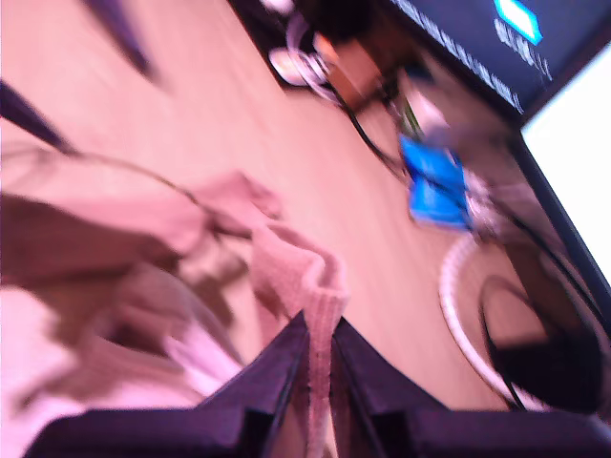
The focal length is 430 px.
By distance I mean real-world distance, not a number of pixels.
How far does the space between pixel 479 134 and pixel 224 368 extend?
1.414ft

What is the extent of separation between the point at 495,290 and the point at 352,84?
0.294 m

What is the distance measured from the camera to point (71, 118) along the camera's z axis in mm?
428

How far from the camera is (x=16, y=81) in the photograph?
0.431 meters

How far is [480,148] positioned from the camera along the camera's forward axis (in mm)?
579

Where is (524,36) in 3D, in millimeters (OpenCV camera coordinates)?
(198, -181, 403)

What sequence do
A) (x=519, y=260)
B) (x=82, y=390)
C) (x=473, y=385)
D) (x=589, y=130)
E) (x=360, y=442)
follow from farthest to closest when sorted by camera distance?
(x=519, y=260), (x=473, y=385), (x=589, y=130), (x=82, y=390), (x=360, y=442)

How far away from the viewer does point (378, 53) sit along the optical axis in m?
0.563

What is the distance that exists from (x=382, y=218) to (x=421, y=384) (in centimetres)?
18.2

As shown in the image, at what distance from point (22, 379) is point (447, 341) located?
1.181 ft

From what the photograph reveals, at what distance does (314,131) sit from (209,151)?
13.7 cm

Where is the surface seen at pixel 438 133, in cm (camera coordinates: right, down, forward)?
(15.8, -12.2, 53.8)

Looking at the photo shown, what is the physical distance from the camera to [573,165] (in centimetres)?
39.2

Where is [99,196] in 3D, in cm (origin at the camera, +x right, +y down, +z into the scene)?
(-19.2, -3.2, 39.3)

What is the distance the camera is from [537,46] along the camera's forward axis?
40.0 centimetres

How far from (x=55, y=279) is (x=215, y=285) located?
12.4 centimetres

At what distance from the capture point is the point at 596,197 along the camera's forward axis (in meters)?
0.373

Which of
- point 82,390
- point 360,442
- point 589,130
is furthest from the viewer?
point 589,130

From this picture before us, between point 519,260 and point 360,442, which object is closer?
point 360,442

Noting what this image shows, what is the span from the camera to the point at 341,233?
0.460 meters

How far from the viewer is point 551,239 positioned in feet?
1.611

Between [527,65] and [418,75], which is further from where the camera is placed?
[418,75]

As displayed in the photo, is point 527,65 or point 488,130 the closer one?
point 527,65
